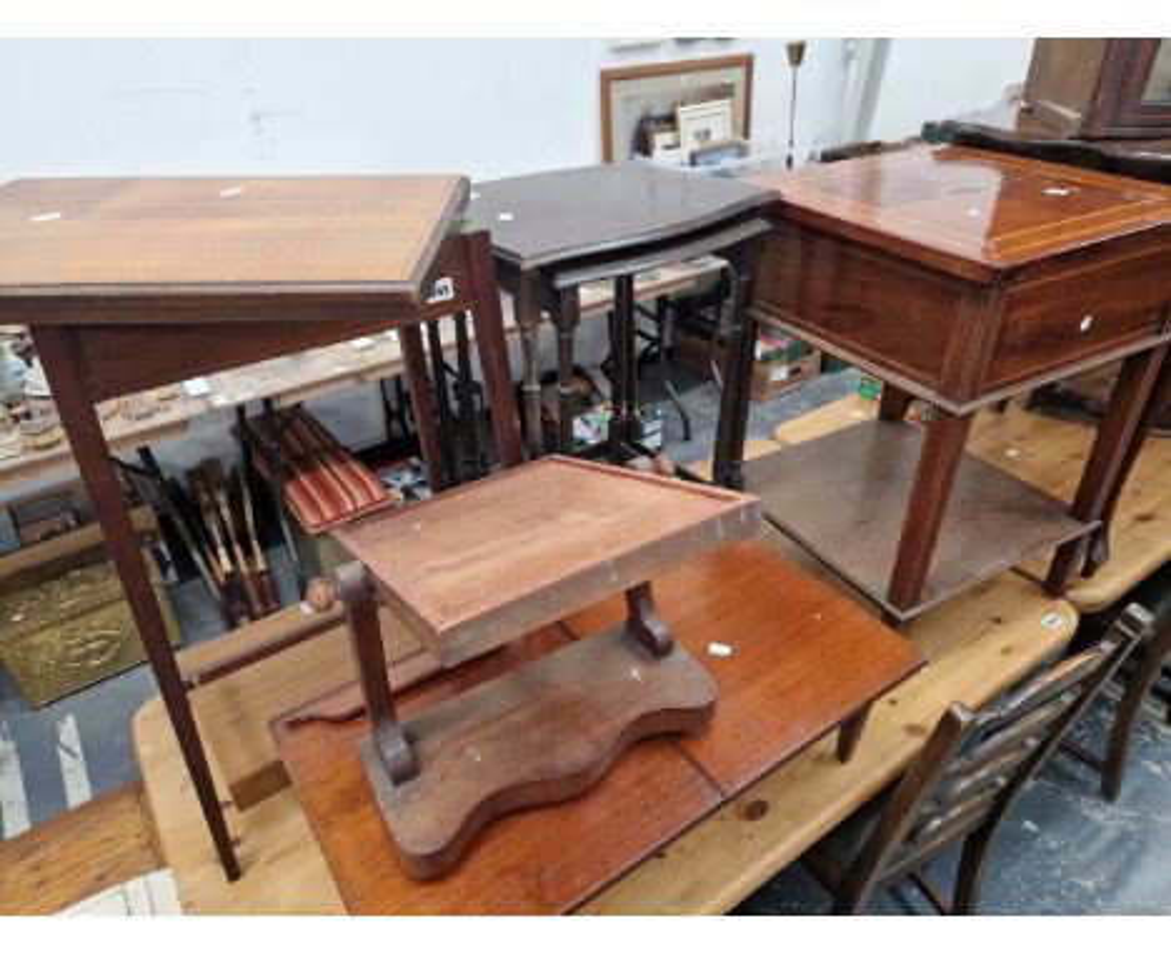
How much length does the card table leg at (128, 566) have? 2.0 feet
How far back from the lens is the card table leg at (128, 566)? 3.7 feet
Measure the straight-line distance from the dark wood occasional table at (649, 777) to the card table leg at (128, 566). 2.1 feet
